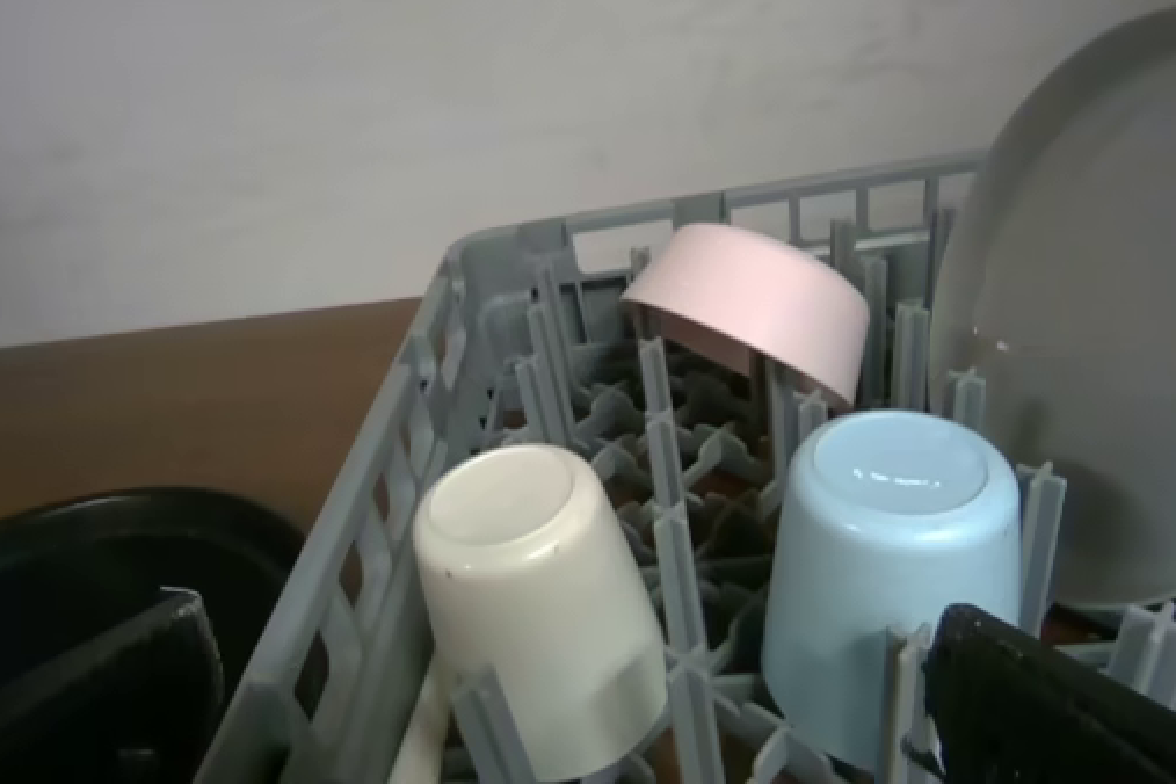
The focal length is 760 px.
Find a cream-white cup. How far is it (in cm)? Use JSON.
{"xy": [527, 571], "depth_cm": 20.0}
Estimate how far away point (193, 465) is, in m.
0.482
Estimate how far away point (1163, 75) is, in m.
0.252
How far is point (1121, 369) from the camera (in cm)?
26.6
